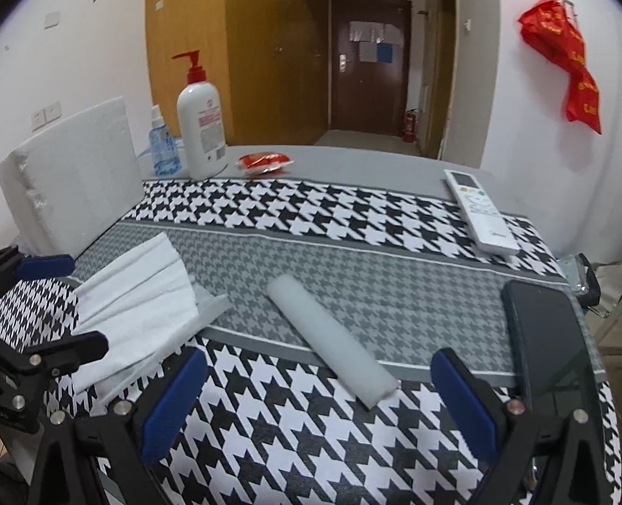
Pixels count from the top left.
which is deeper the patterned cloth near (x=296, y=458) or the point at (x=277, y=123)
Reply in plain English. The point at (x=277, y=123) is the farther one.
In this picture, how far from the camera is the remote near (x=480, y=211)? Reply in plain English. Roughly 251 mm.
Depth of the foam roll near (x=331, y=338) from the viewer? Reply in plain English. Estimated at 152 mm.
